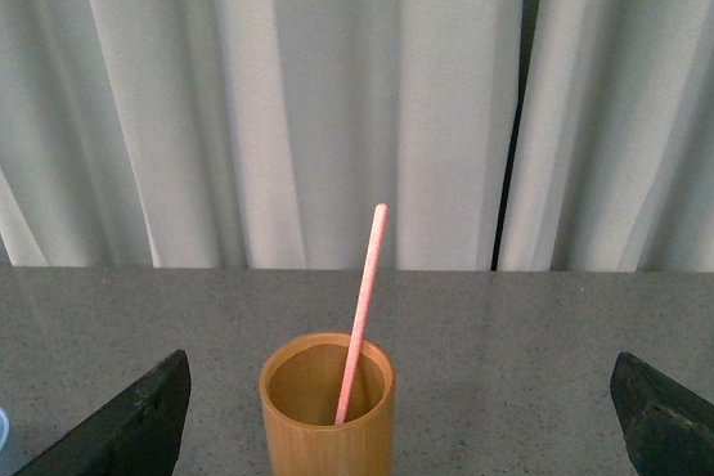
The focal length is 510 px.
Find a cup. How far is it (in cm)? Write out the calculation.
Pixel: (329, 470)
Edge pixels: (268, 441), (391, 441)
Span in pixels = 391 - 268 = 123 px
Physical span ≈ 7.3 cm
Distance from the camera = focal length · physical span / span in pixels = 510 · 7.3 / 123 = 30.3 cm
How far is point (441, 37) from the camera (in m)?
0.503
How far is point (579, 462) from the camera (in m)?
0.397
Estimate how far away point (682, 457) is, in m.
0.080
